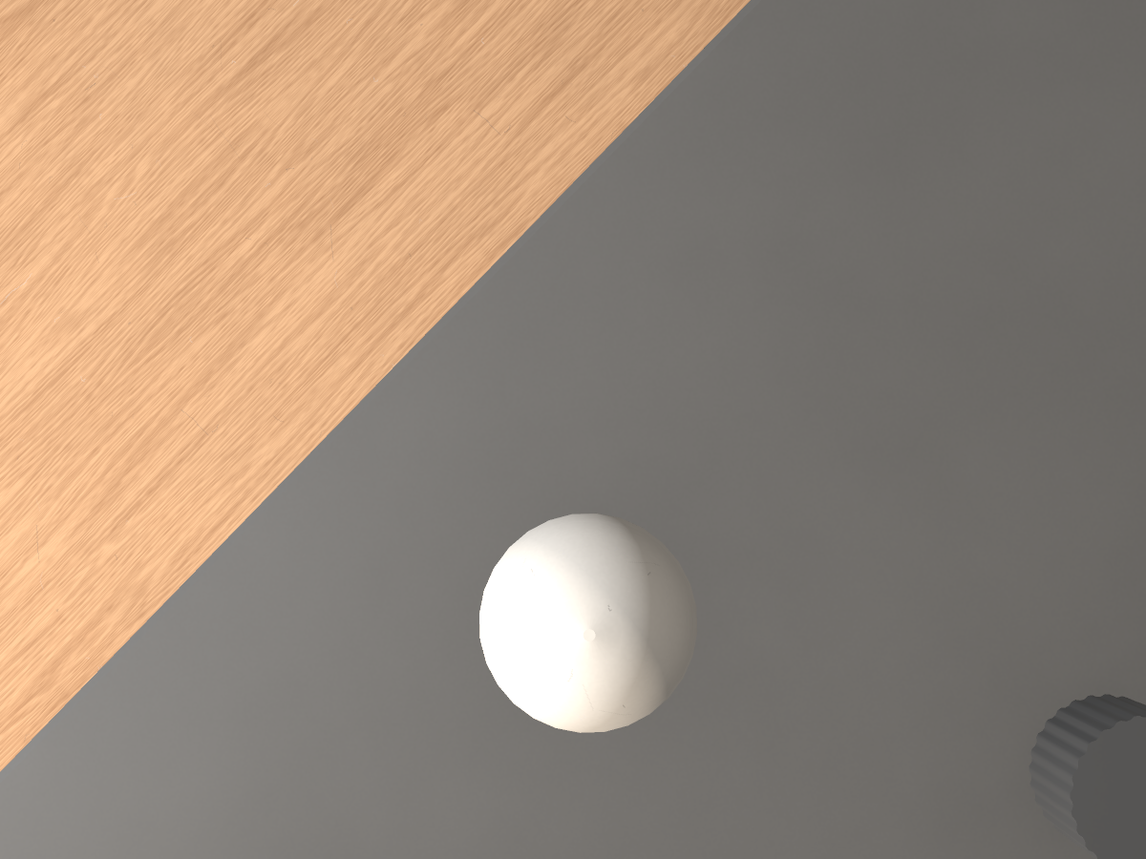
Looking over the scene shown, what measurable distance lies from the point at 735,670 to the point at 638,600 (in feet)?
0.163

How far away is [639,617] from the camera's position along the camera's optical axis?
0.799 feet

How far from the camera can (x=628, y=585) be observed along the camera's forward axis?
0.245 m

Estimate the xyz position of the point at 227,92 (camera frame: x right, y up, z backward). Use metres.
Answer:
(-0.280, 0.274, -1.079)

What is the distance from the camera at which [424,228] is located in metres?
1.076

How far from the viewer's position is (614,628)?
0.242 metres

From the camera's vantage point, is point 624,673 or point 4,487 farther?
point 4,487

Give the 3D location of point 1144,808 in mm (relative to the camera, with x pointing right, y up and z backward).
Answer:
(111, -74, -259)

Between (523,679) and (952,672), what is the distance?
0.319ft

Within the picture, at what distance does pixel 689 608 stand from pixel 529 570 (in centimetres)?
3.2

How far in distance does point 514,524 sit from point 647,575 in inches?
1.81

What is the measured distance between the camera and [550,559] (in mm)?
248

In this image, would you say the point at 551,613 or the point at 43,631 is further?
the point at 43,631

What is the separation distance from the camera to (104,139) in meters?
1.078

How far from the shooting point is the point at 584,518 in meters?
0.258

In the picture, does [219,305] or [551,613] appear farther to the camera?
[219,305]

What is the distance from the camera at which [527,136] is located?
42.43 inches
